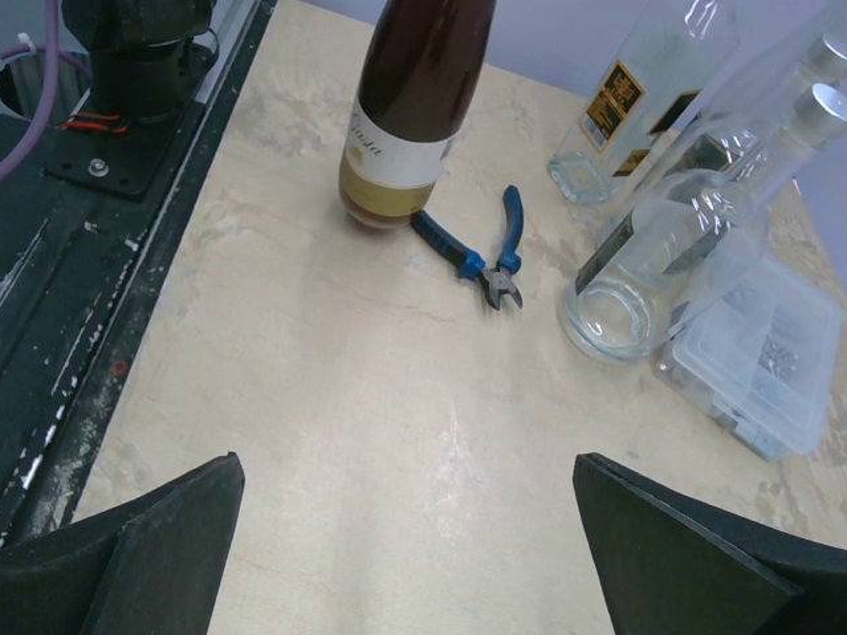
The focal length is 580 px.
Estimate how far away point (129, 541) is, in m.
0.086
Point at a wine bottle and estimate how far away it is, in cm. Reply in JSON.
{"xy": [424, 58], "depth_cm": 33.6}
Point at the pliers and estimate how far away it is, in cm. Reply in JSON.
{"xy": [495, 279], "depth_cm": 48.2}
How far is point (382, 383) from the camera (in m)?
0.417
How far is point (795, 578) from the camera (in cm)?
6.4
